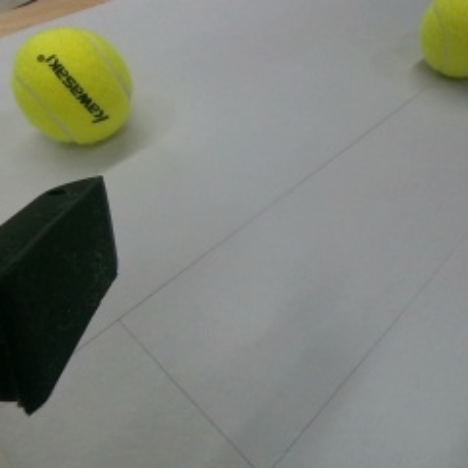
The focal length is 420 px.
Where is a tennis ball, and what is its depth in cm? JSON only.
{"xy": [71, 80], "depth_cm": 22.6}
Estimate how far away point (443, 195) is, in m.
0.251
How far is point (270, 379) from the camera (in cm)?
17.7
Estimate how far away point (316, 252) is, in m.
0.220
